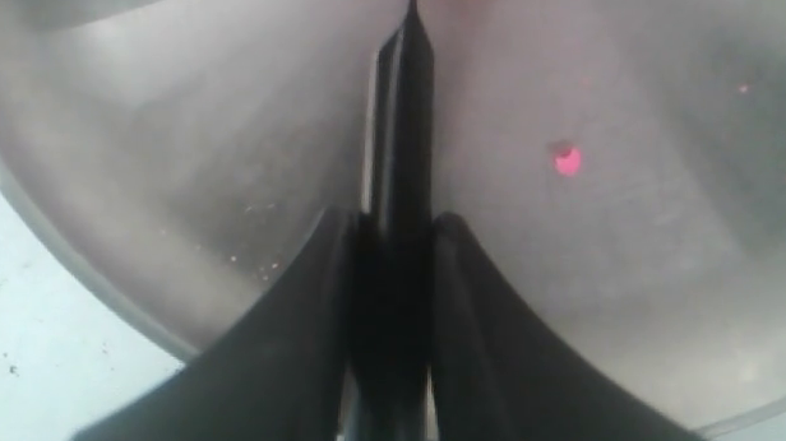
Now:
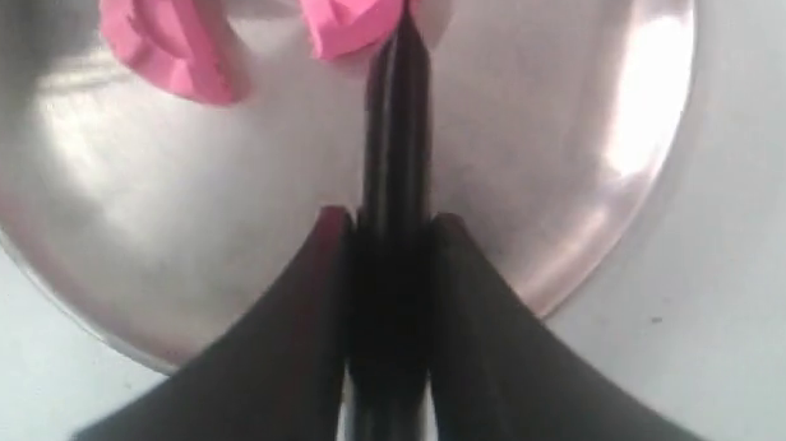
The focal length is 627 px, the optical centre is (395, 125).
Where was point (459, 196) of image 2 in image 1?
[580, 259]
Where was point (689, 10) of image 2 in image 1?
out of view
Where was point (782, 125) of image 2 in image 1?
out of view
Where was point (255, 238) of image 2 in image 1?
[262, 202]
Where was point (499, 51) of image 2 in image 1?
[727, 71]
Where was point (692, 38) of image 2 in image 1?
out of view
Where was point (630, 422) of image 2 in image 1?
on the gripper
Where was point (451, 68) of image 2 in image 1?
[645, 67]
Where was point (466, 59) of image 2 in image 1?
[673, 63]
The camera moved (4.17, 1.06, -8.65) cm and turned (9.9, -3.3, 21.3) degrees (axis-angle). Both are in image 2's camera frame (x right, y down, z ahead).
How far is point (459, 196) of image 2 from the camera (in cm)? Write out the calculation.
Match in image 1: (580, 259)
Lens distortion: small
Without the rotation = (580, 259) rotated by (-9.9, 3.3, -21.3) degrees = (688, 289)
Parallax in x = 688 - 459 = 229 px
Pixels from centre = 688 - 395 = 293 px
Depth = (focal length · move right - pixels from centre · move ahead) / parallax = (627 · 4.17 - 293 · (-8.65)) / 229 = (2614.59 - (-2534.45)) / 229 = 5149.04 / 229 = 22.5 cm
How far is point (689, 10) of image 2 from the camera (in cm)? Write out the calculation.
Match in image 1: out of view, so can't triangulate
Depth ≈ 21.9 cm
